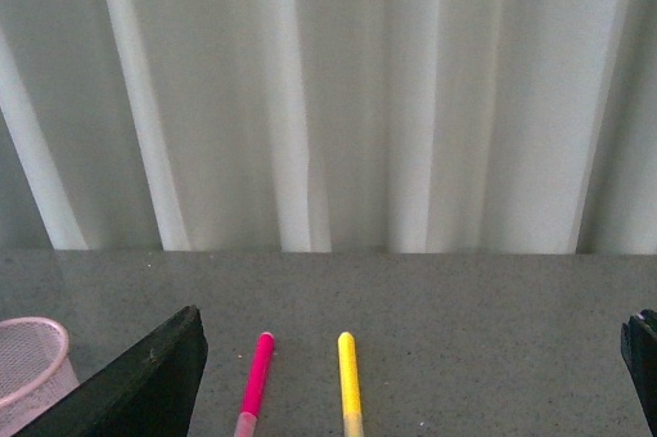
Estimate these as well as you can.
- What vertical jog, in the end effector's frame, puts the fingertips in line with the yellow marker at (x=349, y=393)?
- Down by 0.283m.
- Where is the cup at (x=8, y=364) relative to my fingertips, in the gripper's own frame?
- Left by 0.278m, down by 0.225m, forward by 0.197m.
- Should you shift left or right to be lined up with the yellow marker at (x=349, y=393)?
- Left.
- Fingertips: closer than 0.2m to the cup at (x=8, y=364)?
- No.
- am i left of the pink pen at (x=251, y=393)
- No.
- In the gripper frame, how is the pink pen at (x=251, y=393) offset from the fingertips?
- Left by 0.105m, down by 0.286m, forward by 0.223m.
